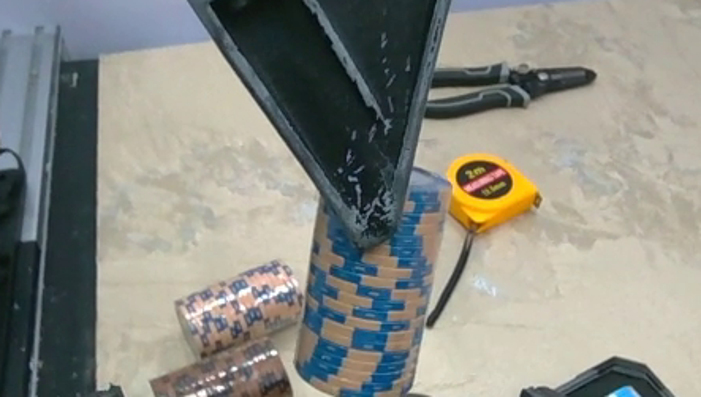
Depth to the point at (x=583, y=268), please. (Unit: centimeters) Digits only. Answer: 46
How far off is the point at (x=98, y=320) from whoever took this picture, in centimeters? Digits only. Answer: 43
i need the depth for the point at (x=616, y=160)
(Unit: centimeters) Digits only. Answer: 54
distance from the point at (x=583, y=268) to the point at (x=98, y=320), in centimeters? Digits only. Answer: 32
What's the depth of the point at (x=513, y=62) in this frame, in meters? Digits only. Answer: 0.63
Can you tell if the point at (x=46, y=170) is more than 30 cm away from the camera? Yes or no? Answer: yes
